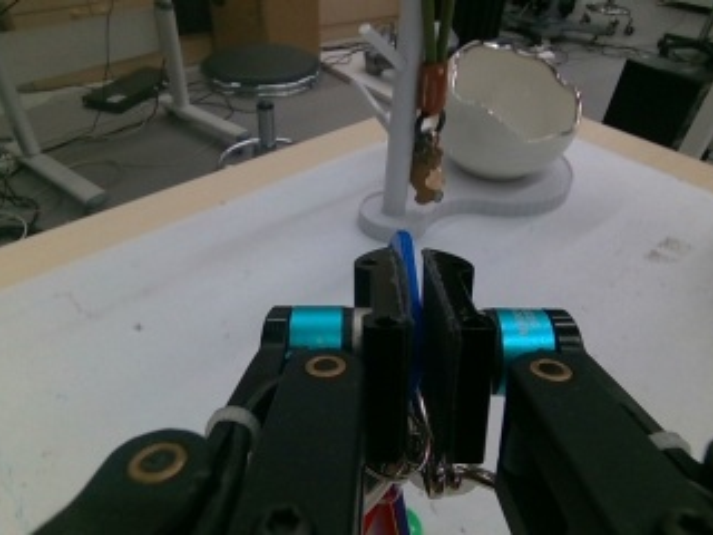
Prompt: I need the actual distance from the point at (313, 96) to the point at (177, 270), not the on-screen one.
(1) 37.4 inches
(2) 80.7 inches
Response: (2)

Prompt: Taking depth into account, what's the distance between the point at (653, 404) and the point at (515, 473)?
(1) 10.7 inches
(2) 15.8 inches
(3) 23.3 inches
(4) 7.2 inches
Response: (1)

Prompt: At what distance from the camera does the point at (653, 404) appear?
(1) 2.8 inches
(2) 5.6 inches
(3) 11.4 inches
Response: (3)

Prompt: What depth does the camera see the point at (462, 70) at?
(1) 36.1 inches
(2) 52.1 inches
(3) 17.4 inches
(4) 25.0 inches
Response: (3)

